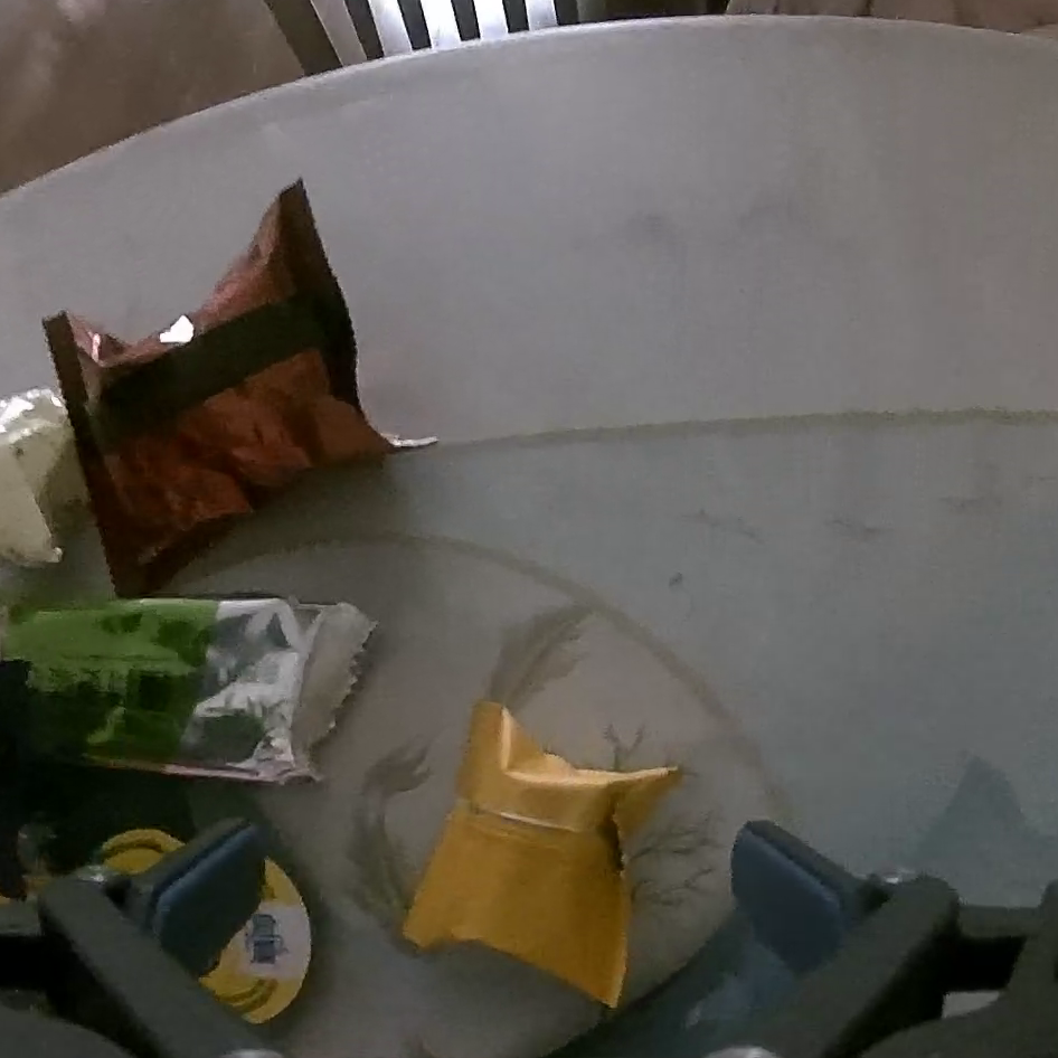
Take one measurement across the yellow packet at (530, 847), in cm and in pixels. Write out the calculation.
Actual size ≈ 4.1 cm
Endpoints: (444, 821), (624, 876)
Size in pixels = sqrt((624 - 444)^2 + (876 - 821)^2) = 188 px
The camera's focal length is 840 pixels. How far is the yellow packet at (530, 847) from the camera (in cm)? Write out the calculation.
Depth = focal length * actual size / size in pixels = 840 * 4.1 / 188 = 18.3 cm
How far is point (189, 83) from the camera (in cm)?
152.8
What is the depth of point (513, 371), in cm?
22.8
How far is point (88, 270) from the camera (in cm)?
28.6
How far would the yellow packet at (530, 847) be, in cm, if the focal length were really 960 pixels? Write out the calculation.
Depth = focal length * actual size / size in pixels = 960 * 4.1 / 188 = 20.9 cm
